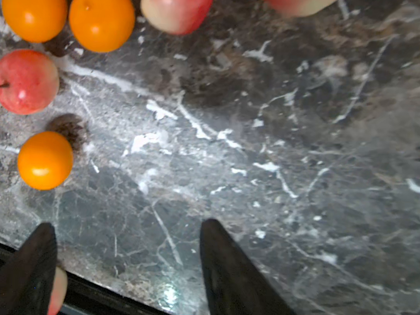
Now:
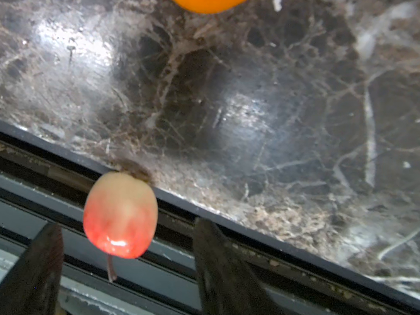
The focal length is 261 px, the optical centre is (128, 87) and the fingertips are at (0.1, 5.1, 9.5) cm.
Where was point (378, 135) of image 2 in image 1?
[170, 234]
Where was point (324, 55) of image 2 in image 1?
[127, 192]
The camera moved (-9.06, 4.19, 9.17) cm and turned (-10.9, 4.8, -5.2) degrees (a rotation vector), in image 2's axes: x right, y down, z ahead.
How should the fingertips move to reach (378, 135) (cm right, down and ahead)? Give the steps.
In image 1: (170, 234)
Lens distortion: small
Without the rotation = (170, 234) rotated by (10.9, -4.8, 5.2) degrees = (135, 175)
Shift in x = 135 − 378 = -243 px
Pixels from centre = 135 − 128 = 7 px
Depth = (focal length × move right − pixels from centre × move ahead) / shift = (261 × (-9.06) − 7 × 9.17) / (-243) = (-2364.66 − 64.19) / (-243) = -2428.85 / (-243) = 10.0 cm
Right of the camera = (x − centre x) × depth / focal length = (378 − 128) × 10.0 / 261 = 9.6 cm
Down from the camera = (y − centre y) × depth / focal length = (135 − 87) × 10.0 / 261 = 1.8 cm
From the fingertips = (right, down, depth) − fingertips = (9.6, 1.8, 10.0) − (0.1, 5.1, 9.5) = (9.5, -3.3, 0.5) cm
Between the fingers? no
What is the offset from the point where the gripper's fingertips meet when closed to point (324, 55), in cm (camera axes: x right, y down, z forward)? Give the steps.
In image 1: (127, 192)
Lens distortion: small
Without the rotation = (127, 192) rotated by (10.9, -4.8, 5.2) degrees = (99, 137)
Shift in x = 99 − 324 = -225 px
Pixels from centre = 99 − 128 = -29 px
Depth = (focal length × move right − pixels from centre × move ahead) / shift = (261 × (-9.06) − (-29) × 9.17) / (-225) = (-2364.66 − (-265.93)) / (-225) = -2098.73 / (-225) = 9.3 cm
Right of the camera = (x − centre x) × depth / focal length = (324 − 128) × 9.3 / 261 = 7.0 cm
Down from the camera = (y − centre y) × depth / focal length = (55 − 87) × 9.3 / 261 = -1.1 cm
From the fingertips = (right, down, depth) − fingertips = (7.0, -1.1, 9.3) − (0.1, 5.1, 9.5) = (6.9, -6.2, -0.2) cm
Between the fingers? no
